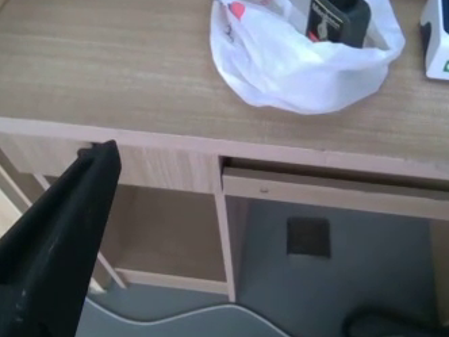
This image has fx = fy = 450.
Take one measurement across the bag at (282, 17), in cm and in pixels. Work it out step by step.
True size ≈ 21.4 cm
Endpoints: (211, 17), (395, 17)
Size in the image = 395 − 211 = 184 px
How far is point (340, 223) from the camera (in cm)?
121.6
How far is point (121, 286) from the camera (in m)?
1.094
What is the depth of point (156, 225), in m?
1.073
